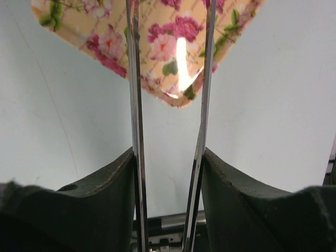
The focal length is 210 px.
end effector tip to the floral tray at (157, 31) distance (cm):
16.6
